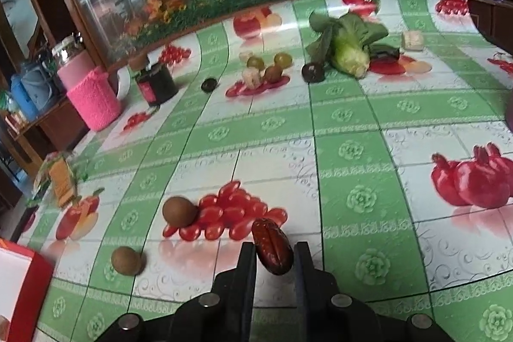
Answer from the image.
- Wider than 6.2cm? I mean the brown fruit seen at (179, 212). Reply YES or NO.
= NO
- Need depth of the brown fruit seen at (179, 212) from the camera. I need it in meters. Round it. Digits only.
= 0.18
